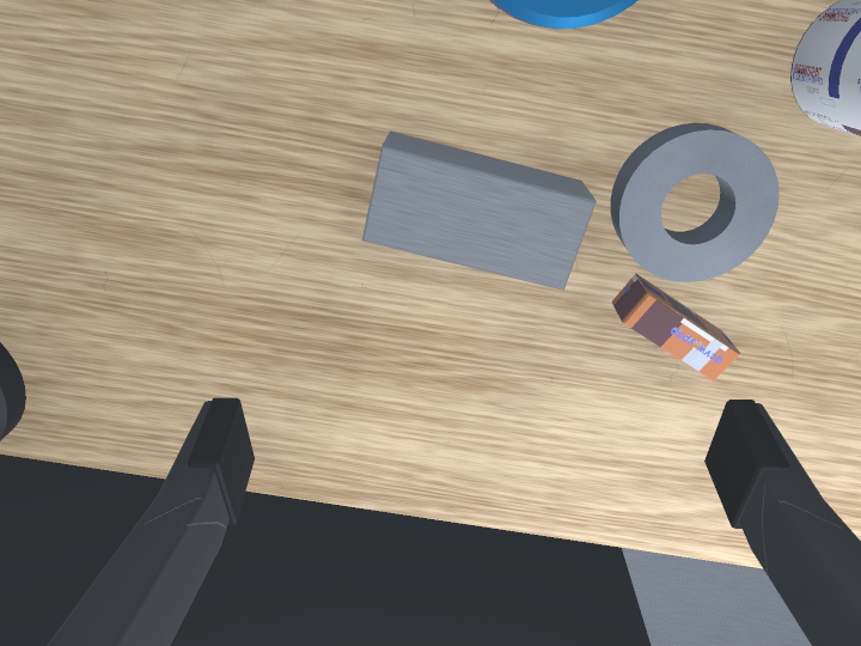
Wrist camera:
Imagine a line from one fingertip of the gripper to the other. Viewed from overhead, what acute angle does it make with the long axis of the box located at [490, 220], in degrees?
14°
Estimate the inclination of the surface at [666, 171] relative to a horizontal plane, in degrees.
0°
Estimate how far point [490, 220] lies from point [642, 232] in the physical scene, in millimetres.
72 mm
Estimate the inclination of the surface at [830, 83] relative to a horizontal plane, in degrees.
90°
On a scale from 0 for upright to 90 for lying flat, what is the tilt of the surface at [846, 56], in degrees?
0°
